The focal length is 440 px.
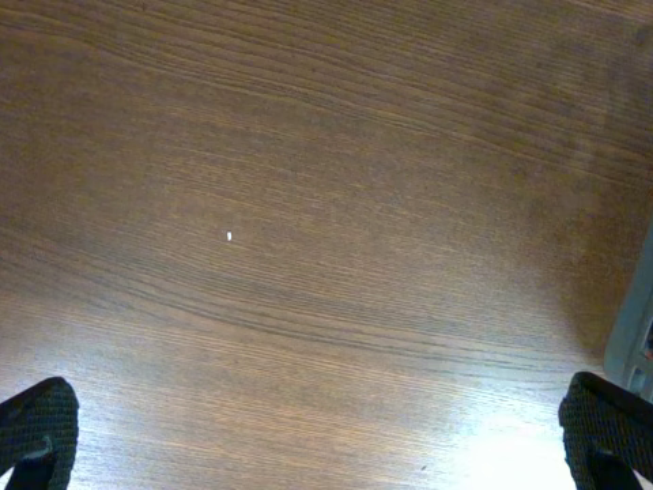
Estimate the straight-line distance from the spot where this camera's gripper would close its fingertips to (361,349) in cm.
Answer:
24.2

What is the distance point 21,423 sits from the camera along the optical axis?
70 mm

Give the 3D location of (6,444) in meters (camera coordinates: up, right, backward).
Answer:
(-0.029, -0.046, -0.065)

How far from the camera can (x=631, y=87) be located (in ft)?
0.962

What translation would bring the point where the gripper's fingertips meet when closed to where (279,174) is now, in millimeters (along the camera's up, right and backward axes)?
(82, -35, -210)

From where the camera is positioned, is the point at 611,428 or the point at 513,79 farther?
the point at 513,79

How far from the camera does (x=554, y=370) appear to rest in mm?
336

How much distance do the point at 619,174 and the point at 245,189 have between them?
10.44 inches

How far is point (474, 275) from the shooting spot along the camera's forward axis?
0.320m

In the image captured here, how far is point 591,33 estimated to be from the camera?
28.7 cm

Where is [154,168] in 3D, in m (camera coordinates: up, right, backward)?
(0.052, -0.117, -0.305)

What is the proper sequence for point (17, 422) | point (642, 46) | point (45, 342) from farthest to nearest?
point (45, 342) > point (642, 46) > point (17, 422)

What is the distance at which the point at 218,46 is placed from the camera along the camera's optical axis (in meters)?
0.289

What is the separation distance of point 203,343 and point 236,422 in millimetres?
69

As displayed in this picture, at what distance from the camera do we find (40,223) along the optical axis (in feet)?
1.024

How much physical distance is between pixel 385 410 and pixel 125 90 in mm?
295

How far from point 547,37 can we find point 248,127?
0.685ft

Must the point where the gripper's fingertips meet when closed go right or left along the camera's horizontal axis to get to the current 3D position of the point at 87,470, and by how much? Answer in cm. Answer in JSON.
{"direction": "left", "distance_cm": 4.7}

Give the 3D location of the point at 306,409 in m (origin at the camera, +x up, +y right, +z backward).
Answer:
(-0.127, -0.015, -0.342)

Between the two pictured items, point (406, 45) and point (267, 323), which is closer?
point (406, 45)

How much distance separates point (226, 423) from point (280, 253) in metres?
0.143

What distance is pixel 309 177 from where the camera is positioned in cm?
30.6

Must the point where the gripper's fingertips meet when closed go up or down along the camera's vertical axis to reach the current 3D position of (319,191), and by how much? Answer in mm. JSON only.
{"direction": "up", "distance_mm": 71}

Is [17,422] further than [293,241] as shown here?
No

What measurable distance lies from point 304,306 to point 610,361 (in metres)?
0.239

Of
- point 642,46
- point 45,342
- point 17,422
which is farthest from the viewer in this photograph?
point 45,342

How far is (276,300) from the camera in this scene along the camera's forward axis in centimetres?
32.4
